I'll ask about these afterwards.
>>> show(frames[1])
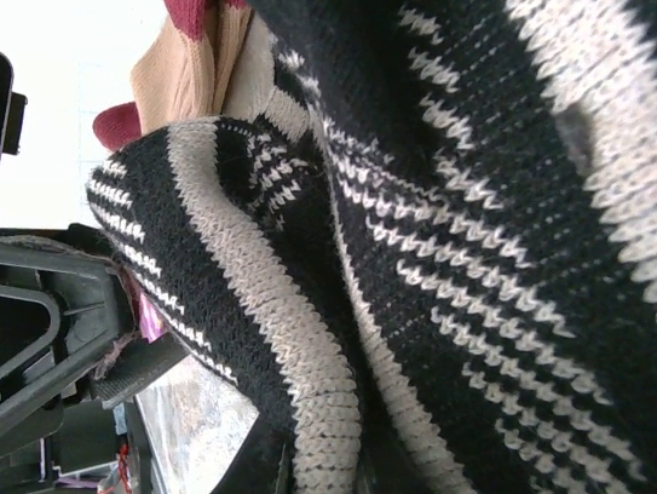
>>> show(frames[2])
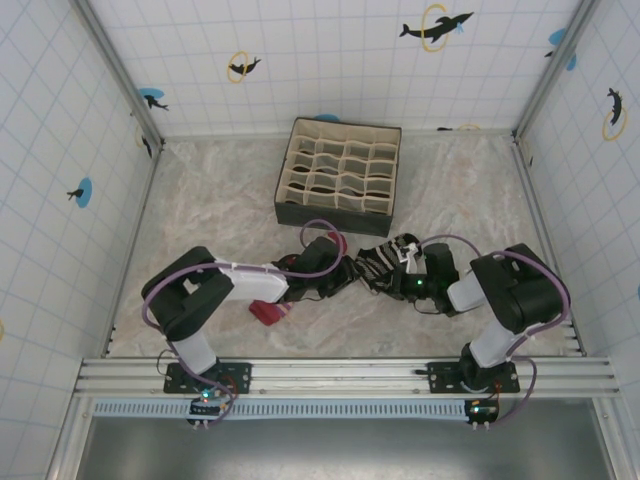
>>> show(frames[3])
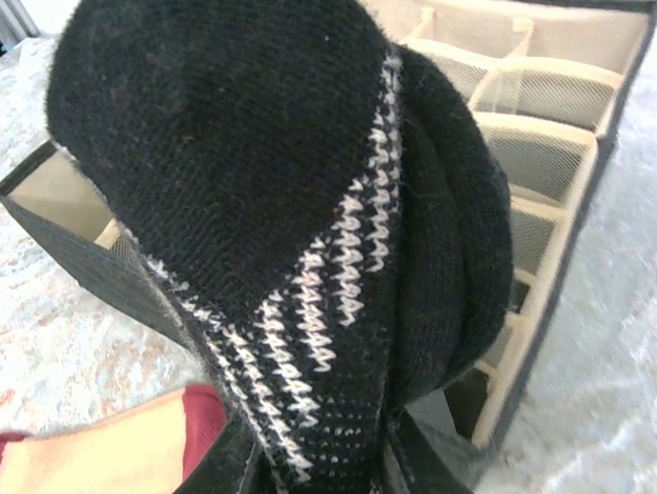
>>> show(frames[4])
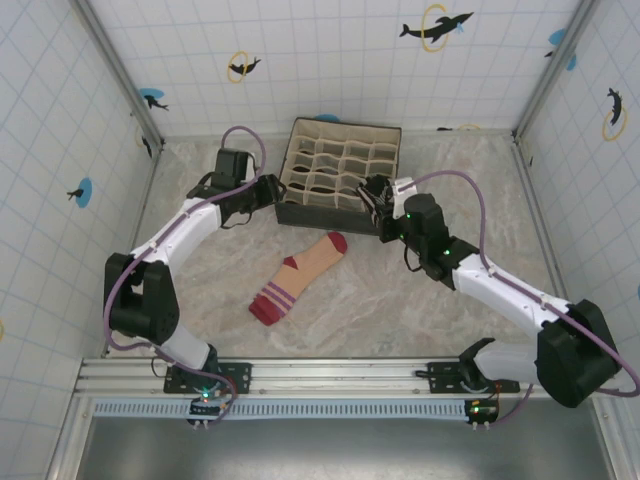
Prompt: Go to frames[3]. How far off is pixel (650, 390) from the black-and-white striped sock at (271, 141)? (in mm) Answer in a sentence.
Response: The vector from the black-and-white striped sock at (271, 141) to pixel (650, 390) has a length of 294 mm.

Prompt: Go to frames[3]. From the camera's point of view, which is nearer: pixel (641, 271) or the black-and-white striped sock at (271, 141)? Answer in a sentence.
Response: Weighing pixel (641, 271) against the black-and-white striped sock at (271, 141) for camera distance, the nearer is the black-and-white striped sock at (271, 141).

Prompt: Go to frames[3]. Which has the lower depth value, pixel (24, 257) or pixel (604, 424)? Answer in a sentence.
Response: When pixel (24, 257) and pixel (604, 424) are compared by distance to the camera, the closer is pixel (604, 424).

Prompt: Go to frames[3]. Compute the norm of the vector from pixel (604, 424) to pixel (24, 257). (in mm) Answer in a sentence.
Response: The distance separating pixel (604, 424) and pixel (24, 257) is roughly 439 mm.

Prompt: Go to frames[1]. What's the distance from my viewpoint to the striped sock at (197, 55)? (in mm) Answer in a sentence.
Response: Looking through the camera, the striped sock at (197, 55) is about 136 mm away.

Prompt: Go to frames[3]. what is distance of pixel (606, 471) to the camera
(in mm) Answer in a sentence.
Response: Measured from the camera, pixel (606, 471) is 246 mm away.

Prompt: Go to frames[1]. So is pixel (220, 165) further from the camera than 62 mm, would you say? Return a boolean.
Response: True

